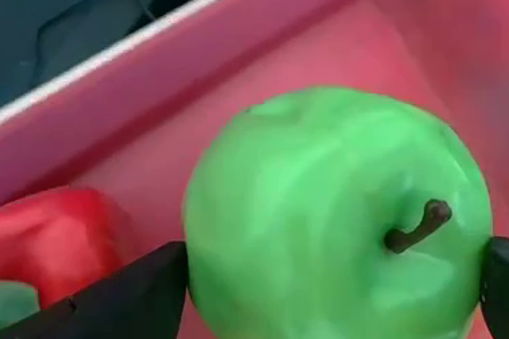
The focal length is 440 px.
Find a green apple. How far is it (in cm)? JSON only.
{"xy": [324, 235], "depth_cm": 7.9}
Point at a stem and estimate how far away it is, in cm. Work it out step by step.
Location: (424, 226)
Edges: (387, 249), (448, 204)
Size in pixels = √((448 − 387)² + (249 − 204)²) = 76 px
Real size ≈ 1.4 cm
Depth = focal length × real size / size in pixels = 440 × 1.4 / 76 = 8.1 cm
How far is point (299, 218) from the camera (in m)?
0.078
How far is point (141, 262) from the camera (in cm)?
9.2
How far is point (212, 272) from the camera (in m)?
0.087
